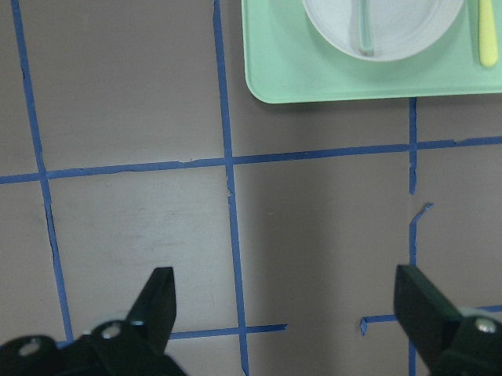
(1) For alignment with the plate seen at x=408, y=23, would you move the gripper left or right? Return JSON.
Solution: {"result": "right"}
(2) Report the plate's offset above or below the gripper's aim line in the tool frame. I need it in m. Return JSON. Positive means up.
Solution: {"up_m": 0.174}
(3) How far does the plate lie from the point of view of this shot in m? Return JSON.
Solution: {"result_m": 0.448}
